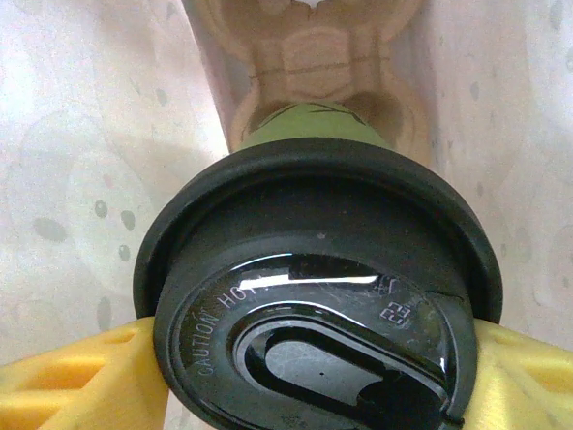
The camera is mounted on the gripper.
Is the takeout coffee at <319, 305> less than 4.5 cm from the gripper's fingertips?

yes

